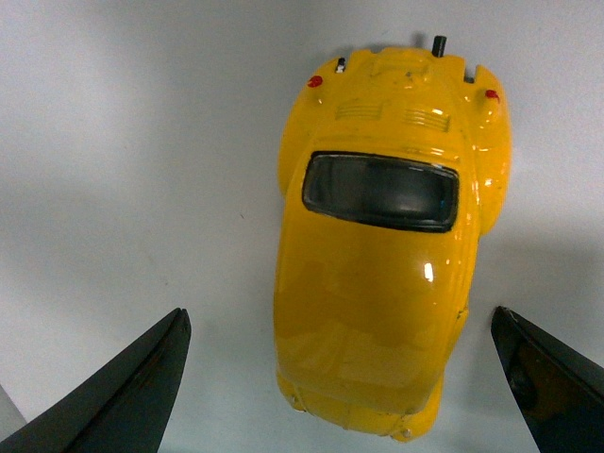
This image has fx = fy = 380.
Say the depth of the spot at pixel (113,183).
122 mm
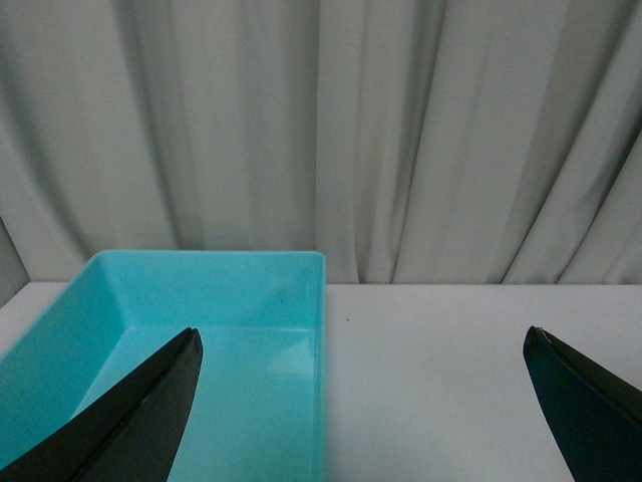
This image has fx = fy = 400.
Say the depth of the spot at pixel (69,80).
400 mm
